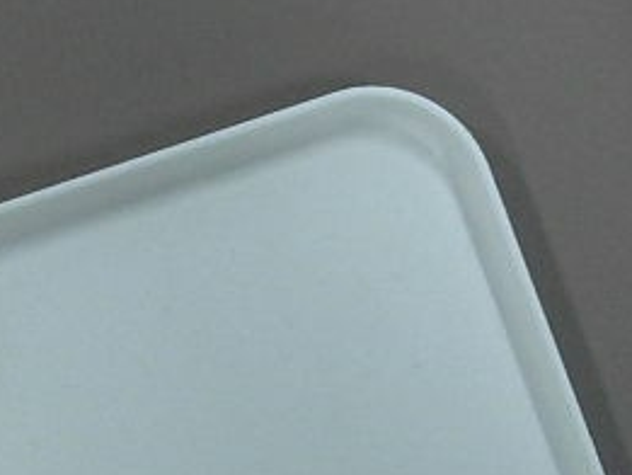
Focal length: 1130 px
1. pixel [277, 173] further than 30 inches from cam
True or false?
False.
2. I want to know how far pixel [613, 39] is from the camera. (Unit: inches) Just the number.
13.1
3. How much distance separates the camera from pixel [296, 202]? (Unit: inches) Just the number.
12.7
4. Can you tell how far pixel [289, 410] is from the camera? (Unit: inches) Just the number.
12.6
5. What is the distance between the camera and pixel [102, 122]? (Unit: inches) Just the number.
12.7
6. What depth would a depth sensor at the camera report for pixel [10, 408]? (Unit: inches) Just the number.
12.4
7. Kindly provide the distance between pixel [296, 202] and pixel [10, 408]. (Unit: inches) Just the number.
3.6
